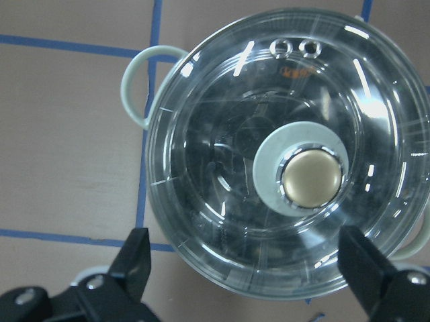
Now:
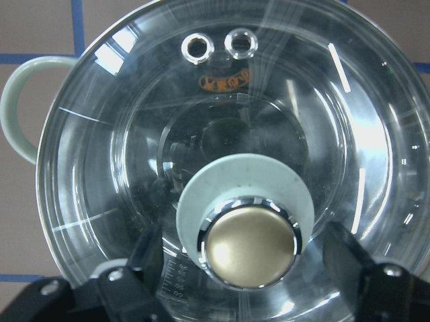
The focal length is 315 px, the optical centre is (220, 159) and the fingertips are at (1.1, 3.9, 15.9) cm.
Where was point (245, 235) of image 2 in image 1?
[309, 168]
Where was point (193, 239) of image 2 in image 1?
[267, 179]
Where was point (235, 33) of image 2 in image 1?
[307, 41]
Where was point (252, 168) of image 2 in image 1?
[312, 131]
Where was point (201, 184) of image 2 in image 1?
[275, 140]
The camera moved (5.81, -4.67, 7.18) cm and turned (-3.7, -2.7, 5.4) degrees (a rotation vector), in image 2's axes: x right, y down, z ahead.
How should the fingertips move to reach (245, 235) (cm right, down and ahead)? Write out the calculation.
In image 1: (309, 168)
Lens distortion: small
Without the rotation = (309, 168) rotated by (3.7, 2.7, -5.4) degrees = (325, 138)
Shift in y = 138 - 235 = -97 px
Pixels from centre = 138 - 159 = -21 px
Depth = (focal length * move down - pixels from centre * move ahead) / shift = (315 * (-4.67) - (-21) * 7.18) / (-97) = (-1471.05 - (-150.78)) / (-97) = -1320.27 / (-97) = 13.6 cm
Right of the camera = (x - centre x) * depth / focal length = (245 - 220) * 13.6 / 315 = 1.1 cm
Down from the camera = (y - centre y) * depth / focal length = (235 - 159) * 13.6 / 315 = 3.3 cm
Offset = (right, down, depth) - fingertips = (1.1, 3.3, 13.6) - (1.1, 3.9, 15.9) = (0.0, -0.6, -2.3) cm
Is that point where the fingertips would close? maybe
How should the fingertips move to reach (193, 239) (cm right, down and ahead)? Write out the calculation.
In image 1: (267, 179)
Lens distortion: small
Without the rotation = (267, 179) rotated by (3.7, 2.7, -5.4) degrees = (283, 153)
Shift in x = 283 - 193 = 90 px
Pixels from centre = 283 - 220 = 63 px
Depth = (focal length * move right - pixels from centre * move ahead) / shift = (315 * 5.81 - 63 * 7.18) / 90 = (1830.15 - 452.34) / 90 = 1377.81 / 90 = 15.3 cm
Right of the camera = (x - centre x) * depth / focal length = (193 - 220) * 15.3 / 315 = -1.3 cm
Down from the camera = (y - centre y) * depth / focal length = (239 - 159) * 15.3 / 315 = 3.9 cm
Offset = (right, down, depth) - fingertips = (-1.3, 3.9, 15.3) - (1.1, 3.9, 15.9) = (-2.4, 0.0, -0.6) cm
Is that point where the fingertips would close? maybe
